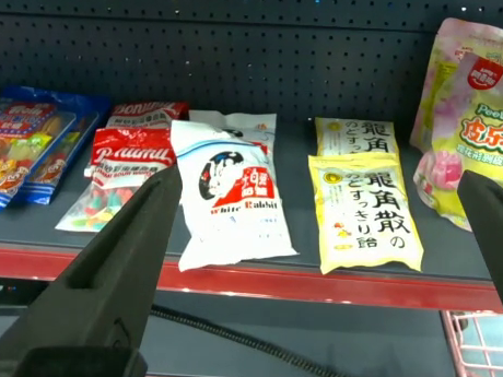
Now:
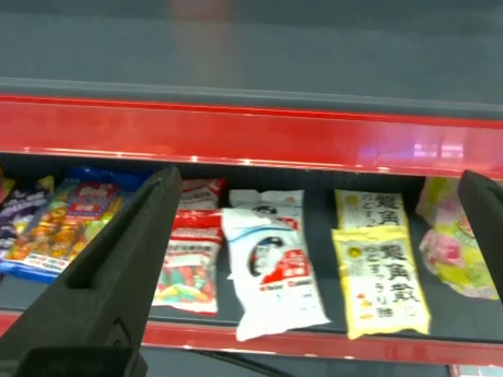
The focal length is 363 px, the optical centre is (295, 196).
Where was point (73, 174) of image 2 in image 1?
[6, 93]
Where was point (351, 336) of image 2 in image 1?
[324, 269]
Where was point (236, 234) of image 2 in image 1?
[186, 148]
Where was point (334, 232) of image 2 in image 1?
[310, 159]
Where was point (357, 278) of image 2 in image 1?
[335, 205]
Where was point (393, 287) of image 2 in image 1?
[378, 216]
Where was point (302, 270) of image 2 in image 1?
[265, 190]
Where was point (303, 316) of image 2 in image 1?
[263, 245]
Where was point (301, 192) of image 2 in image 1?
[273, 118]
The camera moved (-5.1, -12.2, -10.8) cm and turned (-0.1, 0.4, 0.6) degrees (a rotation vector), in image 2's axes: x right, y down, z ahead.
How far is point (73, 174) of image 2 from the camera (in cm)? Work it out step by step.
Same point in image 1: (6, 93)
Lens distortion: small
Corrected for the turn = (6, 93) rotated by (0.1, -0.4, -0.6) degrees = (1, 95)
Shift in y = 95 - 174 = -79 px
Pixels from centre = 95 - 196 = -101 px
Depth = (focal length * move down - pixels from centre * move ahead) / shift = (363 * (-12.2) - (-101) * (-10.8)) / (-79) = (-4428.6 - 1090.8) / (-79) = -5519.4 / (-79) = 69.9 cm
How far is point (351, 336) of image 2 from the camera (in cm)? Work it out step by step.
Same point in image 1: (324, 269)
Lens distortion: small
Corrected for the turn = (324, 269) rotated by (0.1, -0.4, -0.6) degrees = (322, 268)
Shift in y = 268 - 336 = -68 px
Pixels from centre = 268 - 196 = 72 px
Depth = (focal length * move down - pixels from centre * move ahead) / shift = (363 * (-12.2) - 72 * (-10.8)) / (-68) = (-4428.6 - (-777.6)) / (-68) = -3651 / (-68) = 53.7 cm
